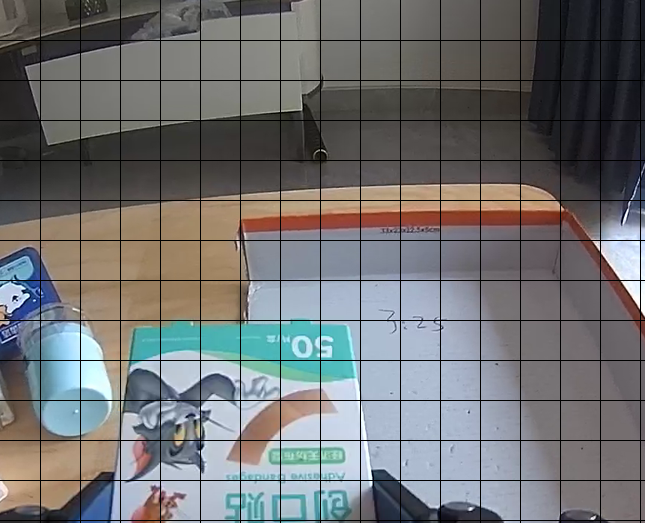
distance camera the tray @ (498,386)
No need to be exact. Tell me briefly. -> Roughly 29 centimetres.
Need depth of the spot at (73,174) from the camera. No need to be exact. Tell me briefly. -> Somewhere near 140 centimetres.
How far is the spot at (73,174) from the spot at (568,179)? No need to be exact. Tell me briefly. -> Somewhere around 130 centimetres.
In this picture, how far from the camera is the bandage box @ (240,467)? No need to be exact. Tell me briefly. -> About 12 centimetres from the camera.
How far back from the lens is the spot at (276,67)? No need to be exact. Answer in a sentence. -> It's 112 centimetres away.
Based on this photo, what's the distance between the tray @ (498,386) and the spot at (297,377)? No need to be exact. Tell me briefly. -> Around 19 centimetres, point to point.
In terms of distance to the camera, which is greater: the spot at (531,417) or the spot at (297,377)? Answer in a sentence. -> The spot at (531,417) lies farther out.
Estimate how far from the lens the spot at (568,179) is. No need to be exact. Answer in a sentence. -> The depth is 132 centimetres.
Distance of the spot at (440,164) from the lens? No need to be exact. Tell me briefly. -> Approximately 137 centimetres.
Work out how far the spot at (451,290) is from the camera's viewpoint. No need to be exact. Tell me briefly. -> Maybe 35 centimetres.
